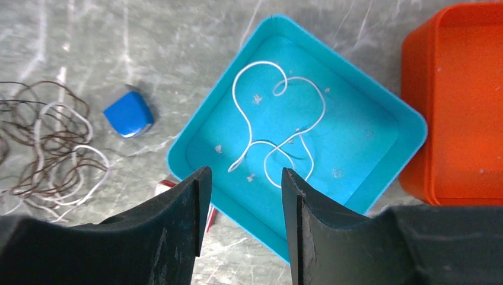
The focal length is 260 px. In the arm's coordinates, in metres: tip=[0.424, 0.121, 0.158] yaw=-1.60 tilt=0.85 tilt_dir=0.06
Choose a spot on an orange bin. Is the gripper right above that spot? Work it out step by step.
Orange bin: at (451, 175)
Going straight down, the gripper lands at: (263, 154)
Error right in the image ≈ 0.205 m
Error up in the image ≈ -0.020 m
Image right, in the arm's axes = (cos(yaw), sin(yaw)) = (cos(-1.60), sin(-1.60)) = (-0.029, -1.000)
Image up, in the arm's axes = (-sin(yaw), cos(yaw)) = (1.000, -0.029)
Move = error right · image right + error up · image up = 0.205 · (-0.029, -1.000) + (-0.020) · (1.000, -0.029) = (-0.026, -0.204) m
Goal = tip + move = (0.424, 0.121) + (-0.026, -0.204) = (0.398, -0.083) m
Length of the move = √((-0.026)² + (-0.204)²) = 0.206 m
Lined up (within 0.02 m)? 0.206 ≥ 0.02, so no
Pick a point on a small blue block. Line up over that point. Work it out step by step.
Small blue block: at (128, 114)
Going straight down, the gripper lands at: (263, 154)
Error right in the image ≈ -0.151 m
Error up in the image ≈ 0.046 m
Image right, in the arm's axes = (cos(yaw), sin(yaw)) = (cos(-1.60), sin(-1.60)) = (-0.029, -1.000)
Image up, in the arm's axes = (-sin(yaw), cos(yaw)) = (1.000, -0.029)
Move = error right · image right + error up · image up = -0.151 · (-0.029, -1.000) + 0.046 · (1.000, -0.029) = (0.050, 0.150) m
Goal = tip + move = (0.424, 0.121) + (0.050, 0.150) = (0.474, 0.271) m
Length of the move = √(0.050² + 0.150²) = 0.158 m
Lined up already (within 0.02 m)? 0.158 ≥ 0.02, so no
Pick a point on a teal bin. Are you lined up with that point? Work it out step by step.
Teal bin: at (365, 139)
Going straight down, the gripper lands at: (263, 154)
Error right in the image ≈ 0.113 m
Error up in the image ≈ 0.018 m
Image right, in the arm's axes = (cos(yaw), sin(yaw)) = (cos(-1.60), sin(-1.60)) = (-0.029, -1.000)
Image up, in the arm's axes = (-sin(yaw), cos(yaw)) = (1.000, -0.029)
Move = error right · image right + error up · image up = 0.113 · (-0.029, -1.000) + 0.018 · (1.000, -0.029) = (0.015, -0.114) m
Goal = tip + move = (0.424, 0.121) + (0.015, -0.114) = (0.439, 0.007) m
Length of the move = √(0.015² + (-0.114)²) = 0.115 m
Lined up (within 0.02 m)? 0.115 ≥ 0.02, so no
